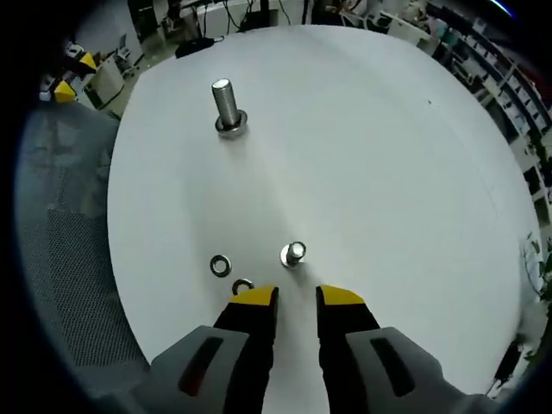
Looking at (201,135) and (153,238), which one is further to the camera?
(201,135)

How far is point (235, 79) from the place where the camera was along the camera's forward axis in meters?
0.234

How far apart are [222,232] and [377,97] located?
0.969 ft

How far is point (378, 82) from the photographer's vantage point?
25.4 centimetres

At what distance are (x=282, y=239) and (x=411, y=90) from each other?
0.395 metres

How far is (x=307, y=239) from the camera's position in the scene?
0.506 ft

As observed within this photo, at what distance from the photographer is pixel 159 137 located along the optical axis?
0.191 meters

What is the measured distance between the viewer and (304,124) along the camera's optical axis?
19.9 cm

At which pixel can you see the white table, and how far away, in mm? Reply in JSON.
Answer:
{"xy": [388, 156], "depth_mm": 190}

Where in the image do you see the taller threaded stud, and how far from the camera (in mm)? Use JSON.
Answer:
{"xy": [226, 104], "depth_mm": 150}

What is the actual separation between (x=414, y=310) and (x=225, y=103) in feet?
0.914

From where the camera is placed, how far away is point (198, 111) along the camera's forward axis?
20.6 centimetres

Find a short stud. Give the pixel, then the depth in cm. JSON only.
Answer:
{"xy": [296, 253], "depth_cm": 9.4}

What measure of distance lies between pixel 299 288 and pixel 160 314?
140 mm

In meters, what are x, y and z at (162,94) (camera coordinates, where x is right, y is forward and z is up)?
(-0.239, 0.230, 0.210)

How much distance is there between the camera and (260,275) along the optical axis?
0.142 metres

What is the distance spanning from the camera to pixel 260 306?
80 millimetres

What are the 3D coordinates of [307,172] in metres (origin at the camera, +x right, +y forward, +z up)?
(0.017, 0.176, 0.034)

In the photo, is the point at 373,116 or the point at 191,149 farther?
the point at 373,116

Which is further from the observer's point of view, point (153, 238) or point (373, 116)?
point (373, 116)
